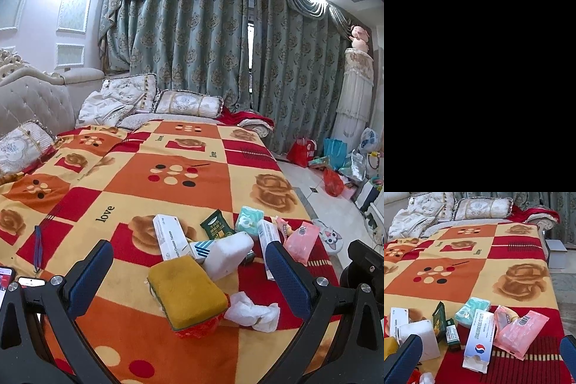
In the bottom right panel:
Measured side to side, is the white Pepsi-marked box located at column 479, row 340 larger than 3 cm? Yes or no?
yes

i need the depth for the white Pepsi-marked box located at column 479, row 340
11 in

